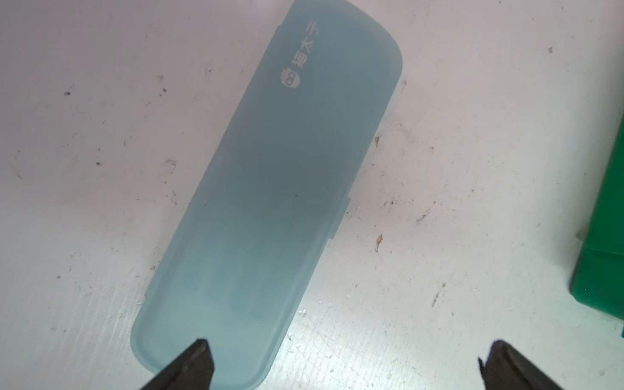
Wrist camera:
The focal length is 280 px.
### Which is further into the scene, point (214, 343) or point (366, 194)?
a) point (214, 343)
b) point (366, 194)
b

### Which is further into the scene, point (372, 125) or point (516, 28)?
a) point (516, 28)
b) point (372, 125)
a

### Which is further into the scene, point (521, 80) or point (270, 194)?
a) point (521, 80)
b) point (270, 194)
a

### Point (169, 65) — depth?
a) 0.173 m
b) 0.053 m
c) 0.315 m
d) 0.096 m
a

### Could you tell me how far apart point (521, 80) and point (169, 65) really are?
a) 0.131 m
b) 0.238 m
b

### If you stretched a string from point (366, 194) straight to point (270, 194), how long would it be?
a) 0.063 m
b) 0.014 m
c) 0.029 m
a

